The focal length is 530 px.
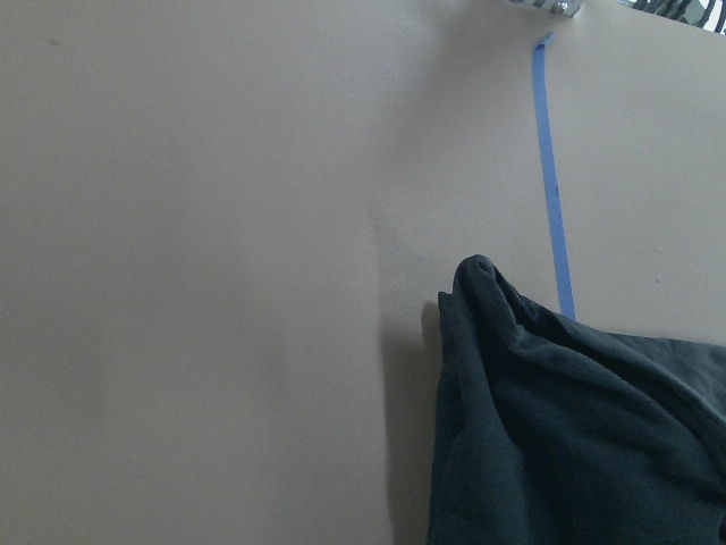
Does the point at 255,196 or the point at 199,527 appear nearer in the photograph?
the point at 199,527

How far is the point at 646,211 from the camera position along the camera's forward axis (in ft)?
1.149

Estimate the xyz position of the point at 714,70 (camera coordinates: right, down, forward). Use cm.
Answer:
(27.6, -16.1, 41.2)

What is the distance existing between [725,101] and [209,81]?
0.386 meters

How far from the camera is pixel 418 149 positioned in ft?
0.995

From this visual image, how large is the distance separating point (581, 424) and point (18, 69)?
1.008 ft

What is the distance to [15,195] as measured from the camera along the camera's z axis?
0.230 m

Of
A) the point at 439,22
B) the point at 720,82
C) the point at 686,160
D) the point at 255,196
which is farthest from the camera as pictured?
the point at 720,82

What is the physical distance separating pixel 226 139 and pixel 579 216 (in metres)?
0.216

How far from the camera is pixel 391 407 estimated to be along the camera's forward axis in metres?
0.260

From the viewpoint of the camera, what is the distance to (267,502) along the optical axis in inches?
9.08

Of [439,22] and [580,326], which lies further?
[439,22]

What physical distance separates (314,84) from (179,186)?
0.315 ft

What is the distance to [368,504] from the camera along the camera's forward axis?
0.802ft

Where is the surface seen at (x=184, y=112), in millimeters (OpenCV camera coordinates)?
(-90, -81, 264)

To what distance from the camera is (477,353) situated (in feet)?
0.831

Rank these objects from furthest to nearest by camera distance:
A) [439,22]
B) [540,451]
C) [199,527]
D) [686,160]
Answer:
[686,160] → [439,22] → [540,451] → [199,527]

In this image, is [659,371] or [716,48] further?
[716,48]

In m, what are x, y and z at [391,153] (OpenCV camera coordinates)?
(0.016, -0.068, 0.297)

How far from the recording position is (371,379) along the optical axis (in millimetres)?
260

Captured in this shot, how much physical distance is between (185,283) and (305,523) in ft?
0.396

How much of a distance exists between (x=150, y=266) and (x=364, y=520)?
0.152 metres

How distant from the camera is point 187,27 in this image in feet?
0.907
